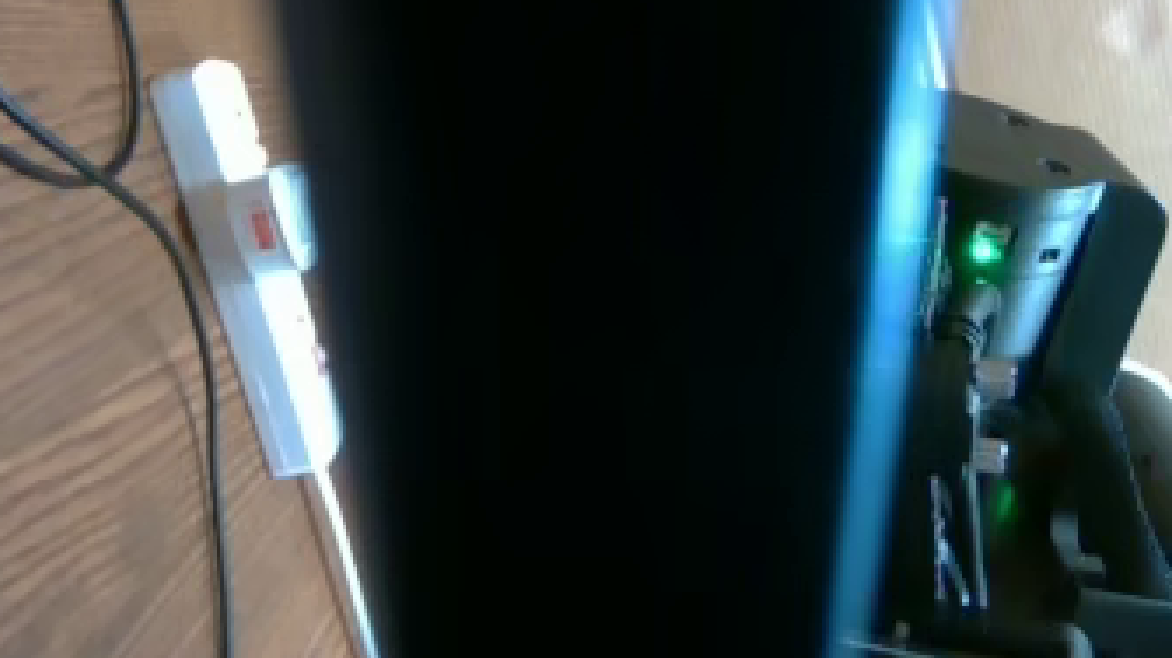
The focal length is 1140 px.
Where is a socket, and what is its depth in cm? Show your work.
Pixel: (260, 267)
Edges: (205, 61), (326, 466)
Span in the image = sqrt((326 - 205)^2 + (466 - 61)^2) = 423 px
Actual span: about 20.8 cm
Distance from the camera = focal length * actual span / span in the image = 1140 * 20.8 / 423 = 56.1 cm
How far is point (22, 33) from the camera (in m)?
0.434
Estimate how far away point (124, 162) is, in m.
0.486
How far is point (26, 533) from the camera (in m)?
0.370
